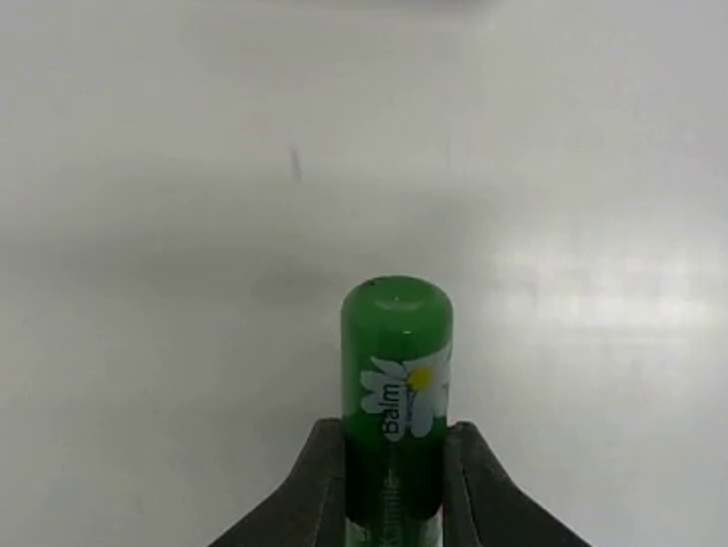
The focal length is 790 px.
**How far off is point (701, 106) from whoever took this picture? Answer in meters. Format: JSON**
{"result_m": 0.196}

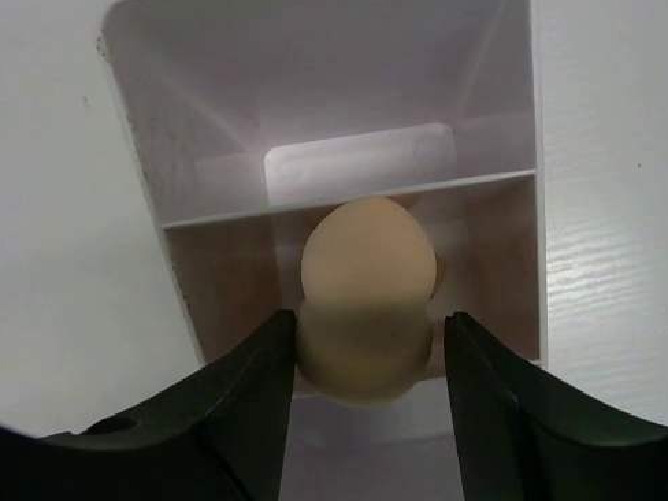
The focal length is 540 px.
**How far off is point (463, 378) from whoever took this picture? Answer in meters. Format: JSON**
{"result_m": 0.119}

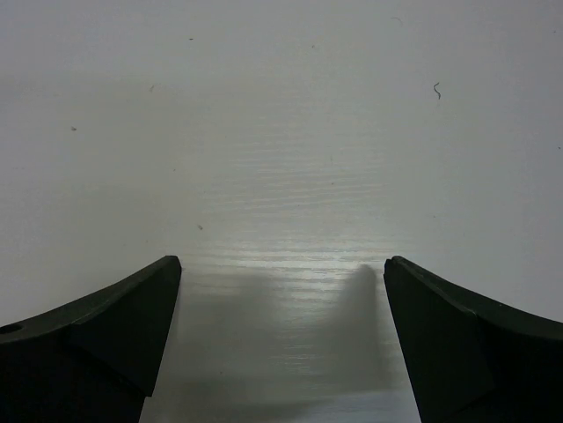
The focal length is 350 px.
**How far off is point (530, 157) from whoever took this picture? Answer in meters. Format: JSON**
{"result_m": 0.186}

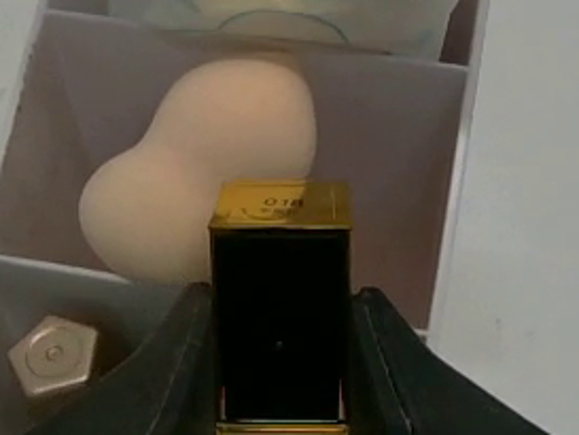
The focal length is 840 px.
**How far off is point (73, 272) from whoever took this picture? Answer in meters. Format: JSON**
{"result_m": 0.164}

